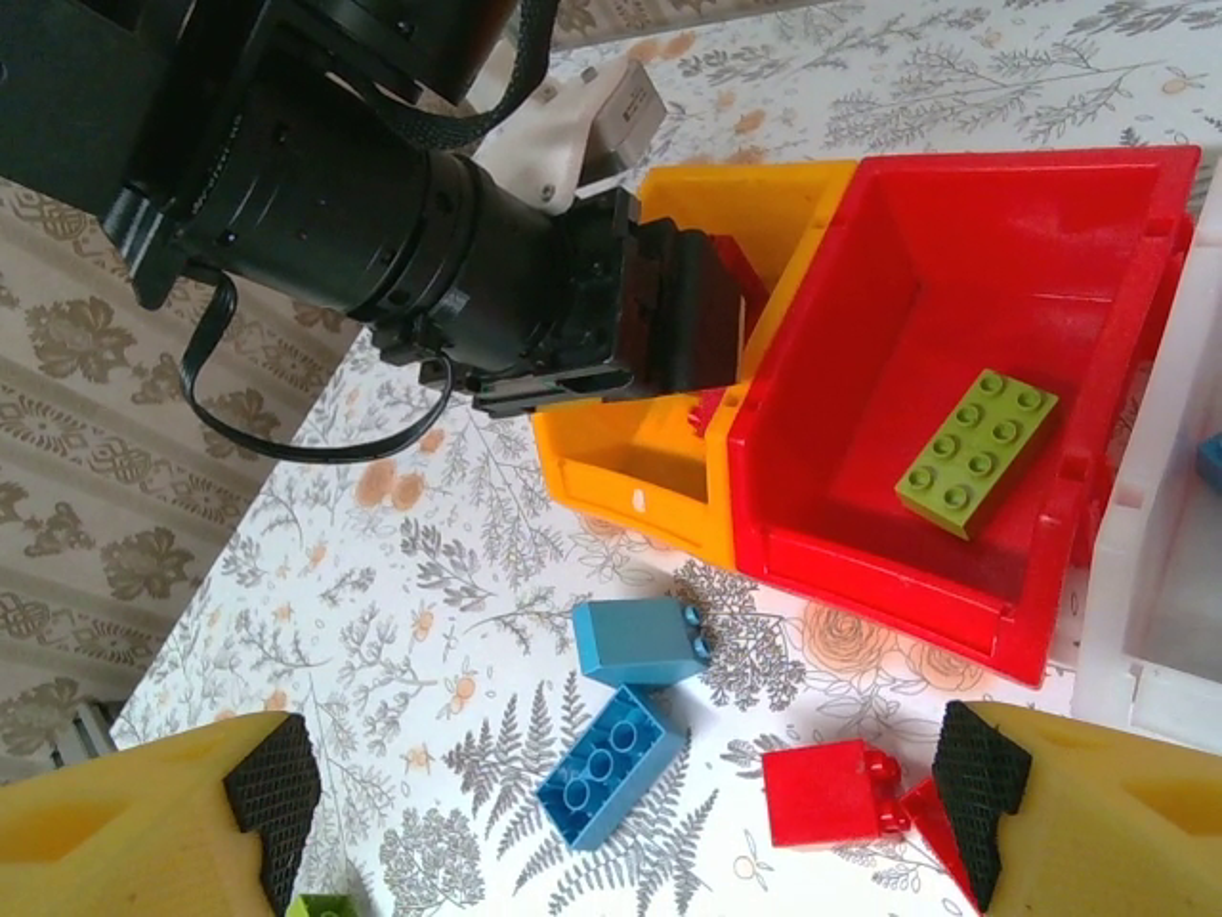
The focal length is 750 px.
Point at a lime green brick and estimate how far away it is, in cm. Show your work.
Location: (957, 472)
Opposite edges: (928, 518), (1021, 382)
Size in the image = √((1021 − 928)² + (518 − 382)²) = 165 px
Actual size ≈ 6.6 cm
Depth = focal length × actual size / size in the image = 750 × 6.6 / 165 = 30.0 cm
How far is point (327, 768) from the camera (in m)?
0.437
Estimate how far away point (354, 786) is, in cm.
41.9
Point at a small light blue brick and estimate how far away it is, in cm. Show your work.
Location: (634, 640)
Opposite edges: (578, 646), (704, 640)
Size in the image = √((704 − 578)² + (646 − 640)²) = 126 px
Actual size ≈ 5.7 cm
Depth = focal length × actual size / size in the image = 750 × 5.7 / 126 = 33.9 cm
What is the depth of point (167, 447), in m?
0.630
